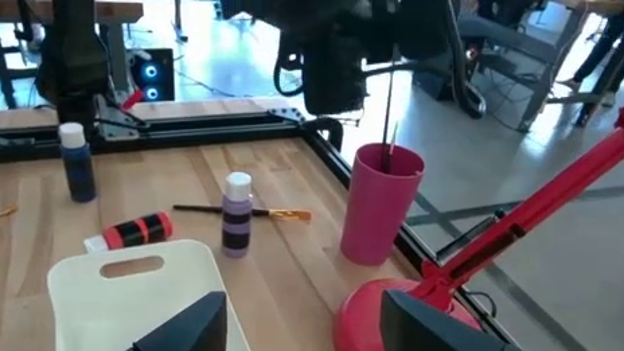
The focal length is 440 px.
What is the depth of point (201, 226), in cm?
55.8
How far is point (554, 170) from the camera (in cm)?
265.5
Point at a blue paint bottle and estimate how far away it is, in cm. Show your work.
Pixel: (73, 139)
Endpoints: (71, 123), (84, 203)
Span in the image = sqrt((84 - 71)**2 + (203 - 123)**2) = 81 px
Actual span ~ 10.2 cm
Depth = focal length * actual span / span in the image = 440 * 10.2 / 81 = 55.4 cm
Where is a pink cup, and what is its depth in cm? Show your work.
Pixel: (383, 192)
Endpoints: (348, 200), (407, 209)
Span in the image = sqrt((407 - 348)**2 + (209 - 200)**2) = 60 px
Actual span ~ 6.4 cm
Depth = focal length * actual span / span in the image = 440 * 6.4 / 60 = 46.9 cm
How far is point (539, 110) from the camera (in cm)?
295.8
